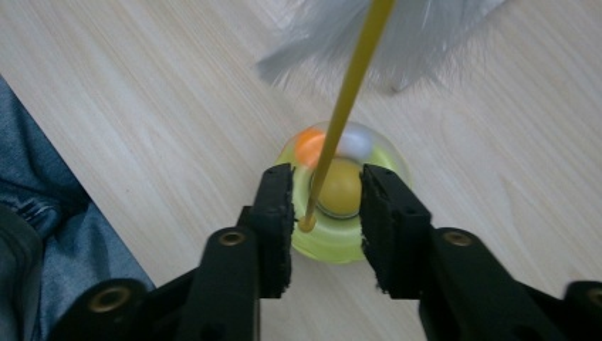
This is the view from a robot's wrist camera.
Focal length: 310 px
**Which has the lower depth value, pixel (117,274) or pixel (73,218)?**
pixel (117,274)

**What is the distance between the camera and pixel (463,142) in cm?**
24.2 cm

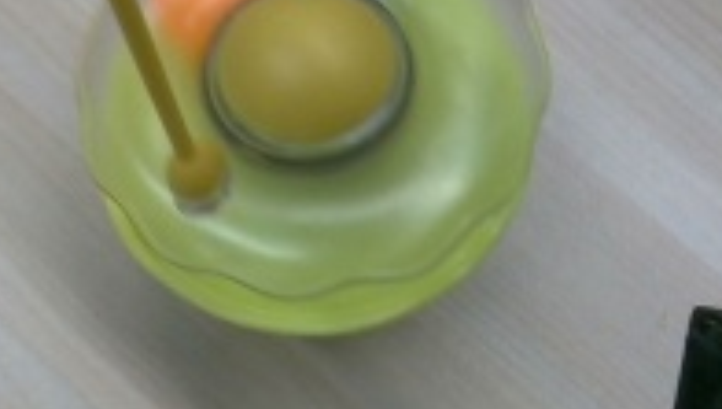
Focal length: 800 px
**What is the distance between the camera and the yellow-green toy at pixel (318,127) in cm?**
13.8 cm

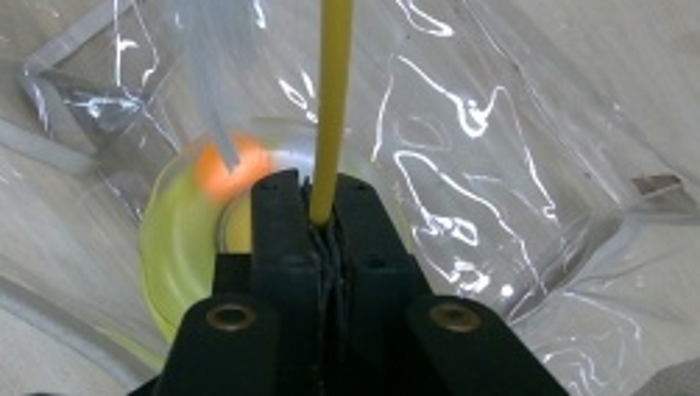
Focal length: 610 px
**What is the distance between the camera and pixel (257,18) in cm?**
28.8 cm

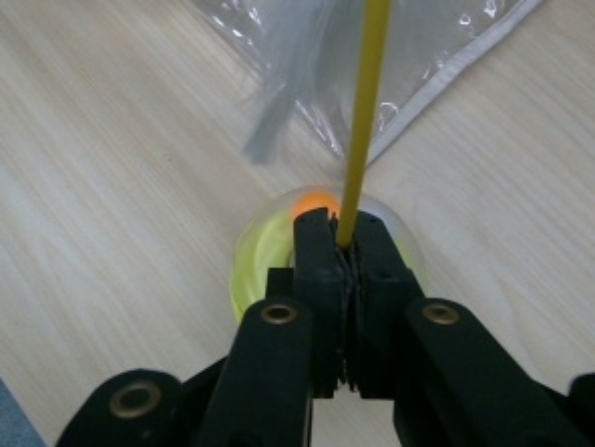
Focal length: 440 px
**What is the distance between the camera and the grey feather at pixel (292,67) in cm?**
28.7 cm

